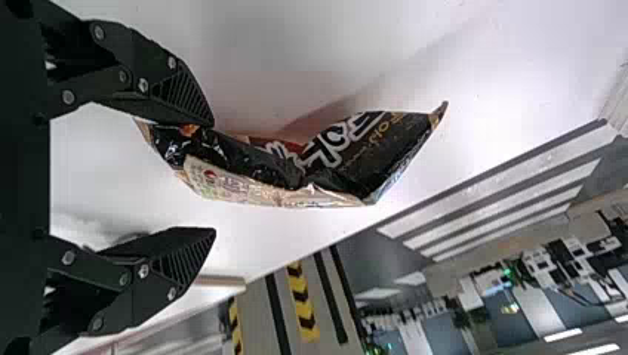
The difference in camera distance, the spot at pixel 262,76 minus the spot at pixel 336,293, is -8.8 ft.
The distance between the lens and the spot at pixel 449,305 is 40.8 ft.
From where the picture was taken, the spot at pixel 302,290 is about 7.9 ft away.
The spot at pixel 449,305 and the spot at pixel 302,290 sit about 39.5 ft from each other.
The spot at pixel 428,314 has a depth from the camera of 41.4 ft.
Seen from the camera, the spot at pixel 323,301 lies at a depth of 8.4 ft.
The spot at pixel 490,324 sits 38.2 ft from the camera.
